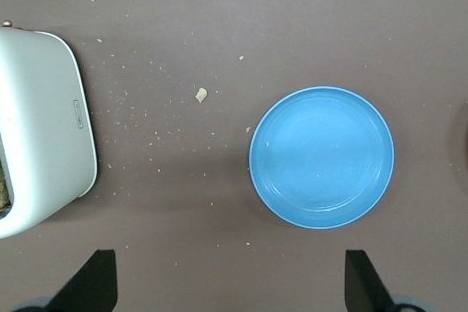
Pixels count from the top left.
wrist camera vertical offset from the gripper's centerline to the toaster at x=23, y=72 up: 0.082 m
Tell me if the toaster is further right than the fingers. Answer yes or no. no
left or right of the gripper, the blue plate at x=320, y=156? right
How much further along its pointing direction must the tool tip go to reach the level of the blue plate? about 0.383 m
Measured only along the gripper's pointing direction, how far away from the fingertips is the toaster? about 0.242 m
